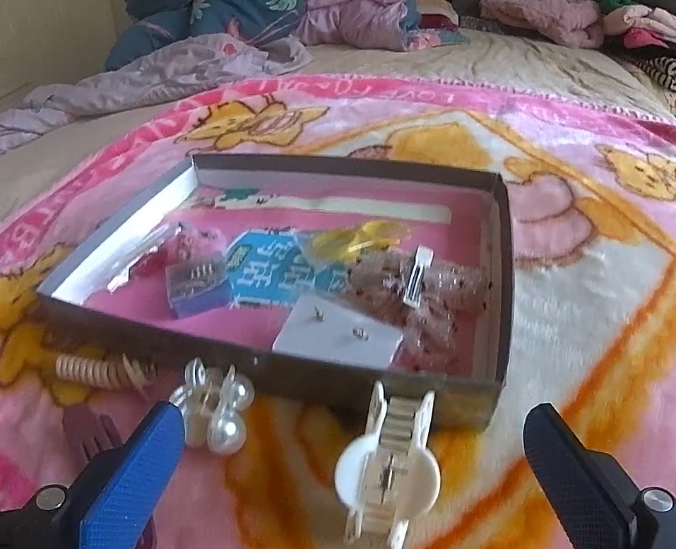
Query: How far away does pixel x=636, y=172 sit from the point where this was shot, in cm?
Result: 43.1
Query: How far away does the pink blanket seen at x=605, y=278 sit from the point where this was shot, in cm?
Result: 27.8
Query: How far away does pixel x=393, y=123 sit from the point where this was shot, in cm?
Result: 54.6
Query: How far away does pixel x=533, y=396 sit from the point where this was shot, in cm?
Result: 21.0
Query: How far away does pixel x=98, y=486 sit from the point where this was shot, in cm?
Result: 7.0
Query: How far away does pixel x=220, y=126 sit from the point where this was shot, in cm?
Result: 59.3
